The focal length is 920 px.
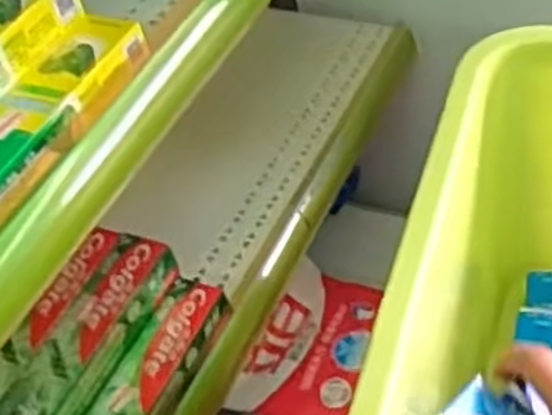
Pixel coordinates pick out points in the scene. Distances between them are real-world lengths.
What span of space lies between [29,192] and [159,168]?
1.913 feet

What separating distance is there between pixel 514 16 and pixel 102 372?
2.012 feet

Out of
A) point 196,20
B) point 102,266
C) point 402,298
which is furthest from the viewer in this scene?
point 102,266

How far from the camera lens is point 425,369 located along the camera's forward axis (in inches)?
23.43

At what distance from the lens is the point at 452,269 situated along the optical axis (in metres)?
0.634

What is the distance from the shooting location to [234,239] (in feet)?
2.875

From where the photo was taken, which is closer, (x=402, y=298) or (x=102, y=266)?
(x=402, y=298)

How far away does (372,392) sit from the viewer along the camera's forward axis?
0.509 meters

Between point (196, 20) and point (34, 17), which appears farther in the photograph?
point (196, 20)

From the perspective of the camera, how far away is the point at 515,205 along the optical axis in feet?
2.529

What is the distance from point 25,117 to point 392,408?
0.271 m

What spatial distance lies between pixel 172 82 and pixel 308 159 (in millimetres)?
311

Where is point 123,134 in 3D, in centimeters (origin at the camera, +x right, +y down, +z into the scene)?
(-9.8, -4.8, 61.1)

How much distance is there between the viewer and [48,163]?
1.833ft

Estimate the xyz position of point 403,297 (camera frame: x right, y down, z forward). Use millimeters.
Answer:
(76, 53, 546)

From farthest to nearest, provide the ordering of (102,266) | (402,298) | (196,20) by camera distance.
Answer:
(102,266)
(196,20)
(402,298)

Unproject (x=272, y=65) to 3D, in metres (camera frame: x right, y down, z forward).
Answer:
(-0.004, -0.189, 1.216)

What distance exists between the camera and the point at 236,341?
820mm

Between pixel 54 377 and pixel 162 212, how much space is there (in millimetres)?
437

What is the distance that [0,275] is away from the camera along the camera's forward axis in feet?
1.775

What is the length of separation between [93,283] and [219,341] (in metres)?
0.117

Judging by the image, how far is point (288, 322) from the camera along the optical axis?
1156mm
